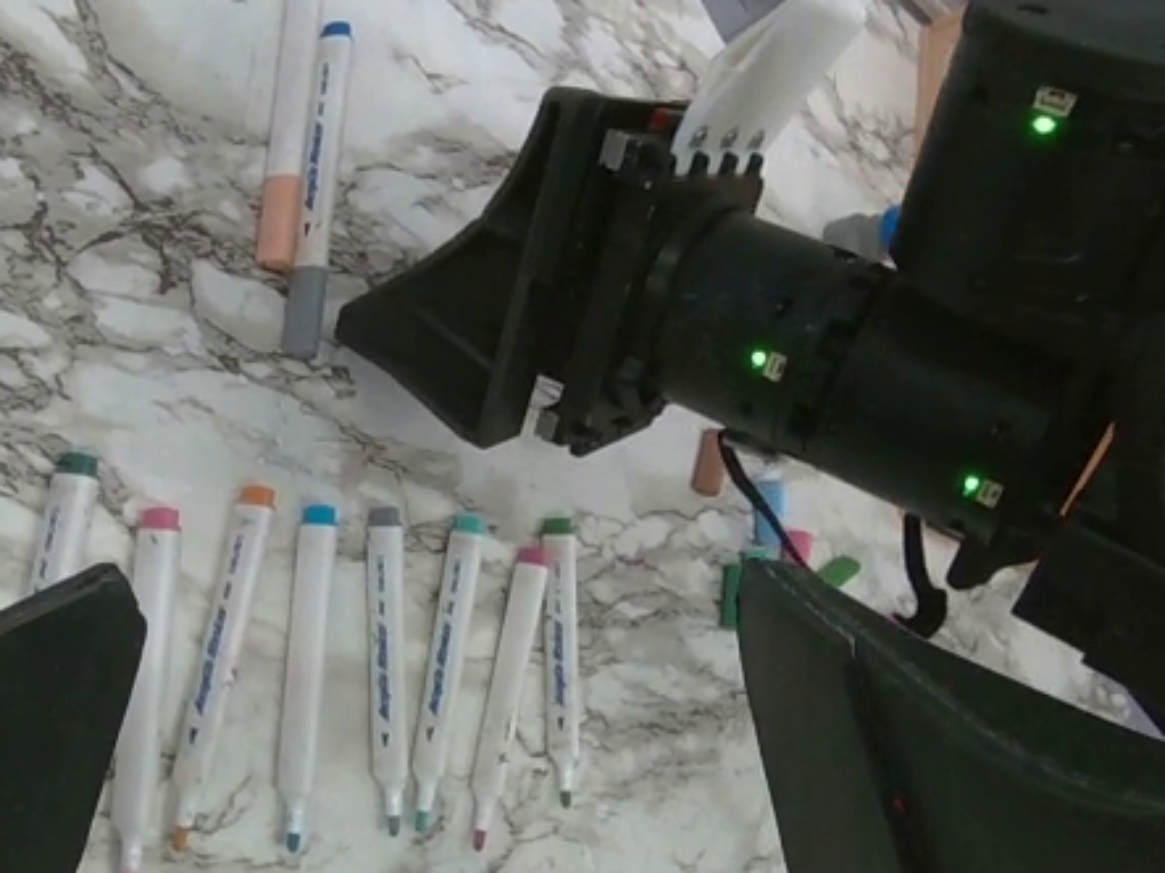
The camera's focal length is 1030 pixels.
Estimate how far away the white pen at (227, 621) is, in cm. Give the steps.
Real span ≈ 11.3 cm
Edges: (173, 847), (260, 484)
Span in the image = sqrt((260 - 173)^2 + (847 - 484)^2) = 373 px
Depth = focal length * real span / span in the image = 1030 * 11.3 / 373 = 31.2 cm
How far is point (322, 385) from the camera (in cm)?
35.8
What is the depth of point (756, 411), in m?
0.266
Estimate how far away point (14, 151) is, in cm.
30.1
